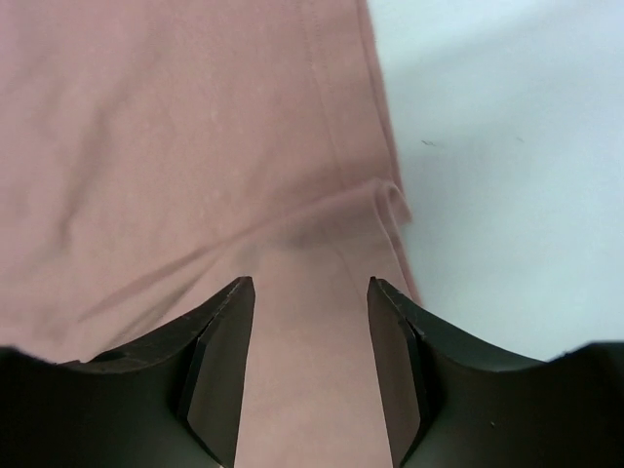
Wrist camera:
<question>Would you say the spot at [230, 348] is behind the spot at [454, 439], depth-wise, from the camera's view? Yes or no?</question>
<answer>Yes.</answer>
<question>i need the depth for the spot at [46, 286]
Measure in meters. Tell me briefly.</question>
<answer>0.224 metres from the camera.</answer>
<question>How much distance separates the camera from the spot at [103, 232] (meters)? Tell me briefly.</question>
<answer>Roughly 0.216 metres.</answer>
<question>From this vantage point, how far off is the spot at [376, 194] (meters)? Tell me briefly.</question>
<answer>The camera is 0.203 metres from the spot at [376, 194].</answer>
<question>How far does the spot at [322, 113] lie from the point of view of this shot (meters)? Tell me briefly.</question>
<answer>It's roughly 0.195 metres from the lens.</answer>
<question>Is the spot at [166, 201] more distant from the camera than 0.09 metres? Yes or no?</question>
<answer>Yes.</answer>
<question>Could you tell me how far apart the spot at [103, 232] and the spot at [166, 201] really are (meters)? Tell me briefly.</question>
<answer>About 0.044 metres apart.</answer>
